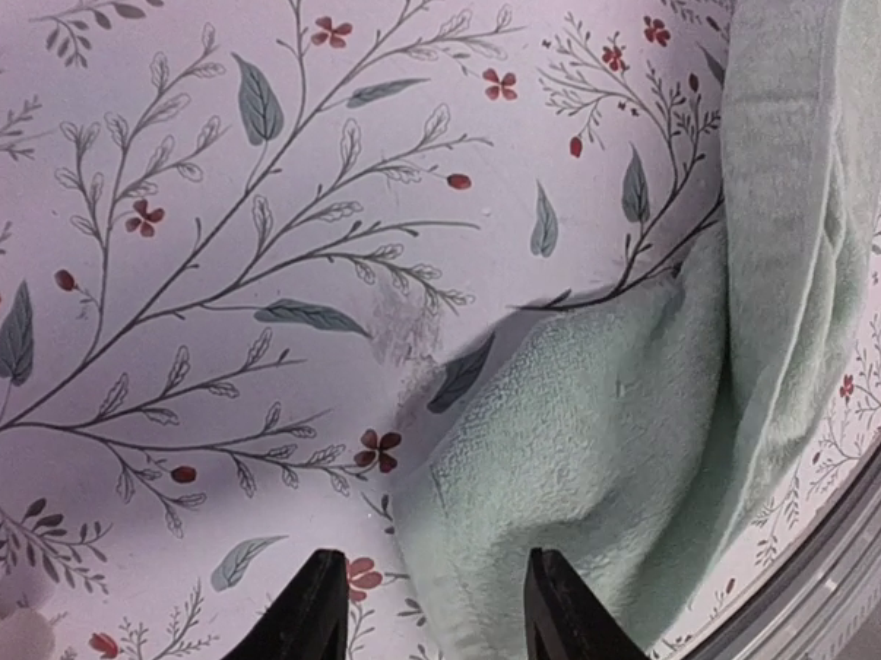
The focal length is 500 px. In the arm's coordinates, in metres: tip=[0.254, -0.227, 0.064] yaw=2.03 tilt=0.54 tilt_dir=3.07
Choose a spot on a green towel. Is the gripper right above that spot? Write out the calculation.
Green towel: at (649, 415)
Going straight down, the gripper lands at: (383, 487)
Error right in the picture ≈ 0.087 m
Error up in the picture ≈ 0.020 m
Picture right, in the arm's axes = (cos(yaw), sin(yaw)) = (cos(2.03), sin(2.03)) = (-0.443, 0.896)
Picture up, in the arm's axes = (-sin(yaw), cos(yaw)) = (-0.896, -0.443)
Move = error right * picture right + error up * picture up = 0.087 * (-0.443, 0.896) + 0.020 * (-0.896, -0.443) = (-0.056, 0.069) m
New position = tip + move = (0.254, -0.227) + (-0.056, 0.069) = (0.198, -0.158) m
Length of the move = sqrt((-0.056)^2 + 0.069^2) = 0.089 m
Lined up (within 0.02 m)? 0.089 >= 0.02, so no
